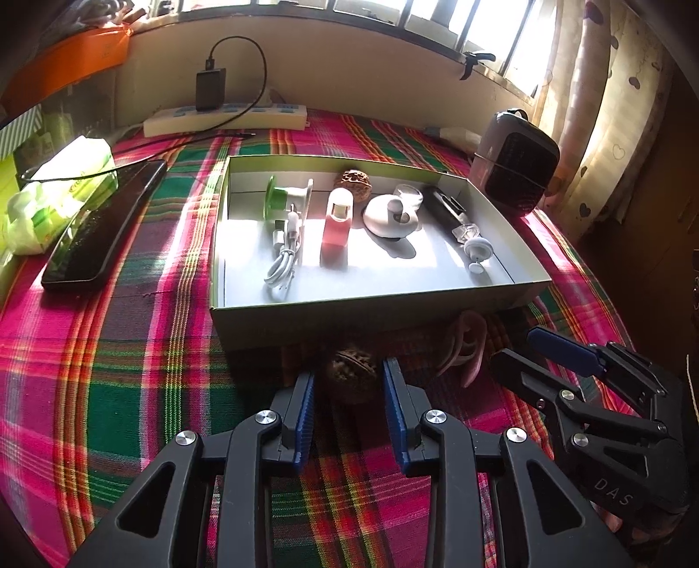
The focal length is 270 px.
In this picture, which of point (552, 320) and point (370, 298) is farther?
point (552, 320)

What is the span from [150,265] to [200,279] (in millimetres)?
43

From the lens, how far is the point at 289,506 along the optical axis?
8.7 cm

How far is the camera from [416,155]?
1.213ft

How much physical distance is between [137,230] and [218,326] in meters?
0.136

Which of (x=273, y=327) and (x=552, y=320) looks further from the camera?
(x=552, y=320)

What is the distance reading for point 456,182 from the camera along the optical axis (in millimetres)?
253

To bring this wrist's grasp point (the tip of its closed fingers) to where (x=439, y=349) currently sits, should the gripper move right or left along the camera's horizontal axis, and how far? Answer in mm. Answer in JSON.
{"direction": "right", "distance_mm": 55}

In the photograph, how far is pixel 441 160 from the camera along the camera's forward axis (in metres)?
0.392

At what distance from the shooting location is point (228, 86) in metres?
0.335

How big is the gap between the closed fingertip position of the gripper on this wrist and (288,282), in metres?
0.061

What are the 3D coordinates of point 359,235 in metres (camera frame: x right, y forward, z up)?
(0.008, 0.199, 0.046)

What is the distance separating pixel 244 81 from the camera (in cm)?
33.7

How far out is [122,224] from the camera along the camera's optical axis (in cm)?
14.0

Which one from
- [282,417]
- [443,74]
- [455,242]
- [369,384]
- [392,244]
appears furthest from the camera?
[443,74]

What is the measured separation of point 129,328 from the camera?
11.3cm

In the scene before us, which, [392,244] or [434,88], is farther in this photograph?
[434,88]

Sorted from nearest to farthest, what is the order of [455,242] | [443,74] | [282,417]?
[282,417] → [455,242] → [443,74]

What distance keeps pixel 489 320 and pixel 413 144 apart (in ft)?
1.198

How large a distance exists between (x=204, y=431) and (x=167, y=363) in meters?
0.040

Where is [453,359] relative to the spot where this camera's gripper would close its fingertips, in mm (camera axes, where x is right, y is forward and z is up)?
(55, 0, 2)

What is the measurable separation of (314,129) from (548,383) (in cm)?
41.1

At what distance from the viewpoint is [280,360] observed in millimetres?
128

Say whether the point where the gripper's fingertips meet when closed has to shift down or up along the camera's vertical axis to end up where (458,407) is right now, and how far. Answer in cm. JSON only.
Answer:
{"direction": "down", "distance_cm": 2.7}

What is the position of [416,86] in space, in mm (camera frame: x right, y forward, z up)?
(136, 411, 428)

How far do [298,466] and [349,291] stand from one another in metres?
0.113

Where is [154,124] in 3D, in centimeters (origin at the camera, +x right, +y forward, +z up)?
(-28.3, 25.3, 25.1)
